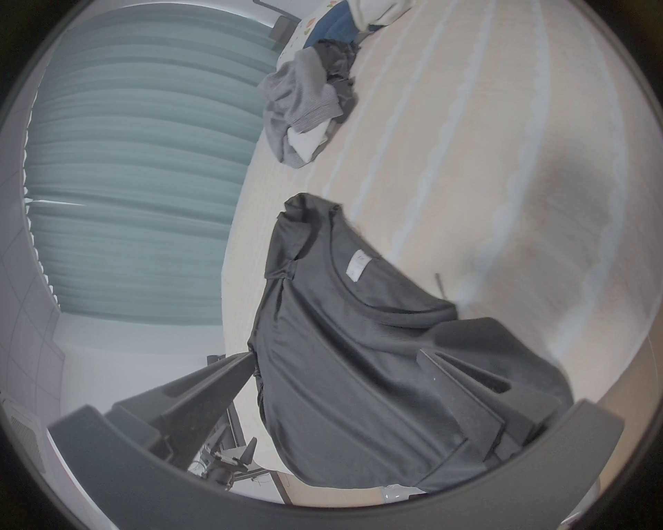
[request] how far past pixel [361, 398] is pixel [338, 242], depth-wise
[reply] 2.3 inches.
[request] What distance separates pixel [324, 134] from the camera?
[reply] 10.0 inches.
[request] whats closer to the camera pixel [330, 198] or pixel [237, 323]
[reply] Pixel [330, 198].
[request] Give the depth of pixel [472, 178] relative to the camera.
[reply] 4.4 inches.
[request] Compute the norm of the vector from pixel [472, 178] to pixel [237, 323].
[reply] 33.9 inches.
